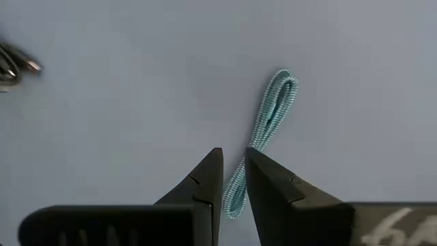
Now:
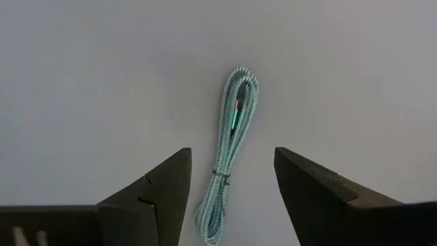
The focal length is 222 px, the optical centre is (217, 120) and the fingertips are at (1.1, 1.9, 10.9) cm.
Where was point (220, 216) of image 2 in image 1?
[244, 194]
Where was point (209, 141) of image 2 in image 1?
[246, 127]
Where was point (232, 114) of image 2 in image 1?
[271, 107]
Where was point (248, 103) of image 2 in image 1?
[287, 98]
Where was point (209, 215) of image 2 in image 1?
[233, 193]
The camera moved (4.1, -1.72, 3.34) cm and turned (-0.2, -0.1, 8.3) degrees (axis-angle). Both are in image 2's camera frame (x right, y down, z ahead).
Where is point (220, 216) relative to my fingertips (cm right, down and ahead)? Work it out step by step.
Match in image 1: (244, 194)
Lens distortion: small
Without the rotation = (244, 194) rotated by (0.2, 0.1, -8.3) degrees = (255, 188)
Disparity in x = 255 - 220 = 35 px
Pixels from centre = 255 - 217 = 38 px
Depth = (focal length * move right - pixels from centre * move ahead) / disparity = (222 * 4.1 - 38 * 3.34) / 35 = (910.2 - 126.92) / 35 = 783.28 / 35 = 22.4 cm
Right of the camera = (x - centre x) * depth / focal length = (220 - 217) * 22.4 / 222 = 0.3 cm
Down from the camera = (y - centre y) * depth / focal length = (216 - 120) * 22.4 / 222 = 9.7 cm
Offset = (right, down, depth) - fingertips = (0.3, 9.7, 22.4) - (1.1, 1.9, 10.9) = (-0.8, 7.8, 11.5) cm
Between the fingers? no
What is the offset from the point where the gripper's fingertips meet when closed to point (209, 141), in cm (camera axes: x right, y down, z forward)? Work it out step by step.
Match in image 1: (246, 127)
Lens distortion: small
Without the rotation = (246, 127) rotated by (0.2, 0.1, -8.3) degrees = (247, 122)
Disparity in x = 247 - 209 = 38 px
Pixels from centre = 247 - 217 = 30 px
Depth = (focal length * move right - pixels from centre * move ahead) / disparity = (222 * 4.1 - 30 * 3.34) / 38 = (910.2 - 100.2) / 38 = 810 / 38 = 21.3 cm
Right of the camera = (x - centre x) * depth / focal length = (209 - 217) * 21.3 / 222 = -0.8 cm
Down from the camera = (y - centre y) * depth / focal length = (141 - 120) * 21.3 / 222 = 2.0 cm
Offset = (right, down, depth) - fingertips = (-0.8, 2.0, 21.3) - (1.1, 1.9, 10.9) = (-1.9, 0.1, 10.4) cm
Between the fingers? no
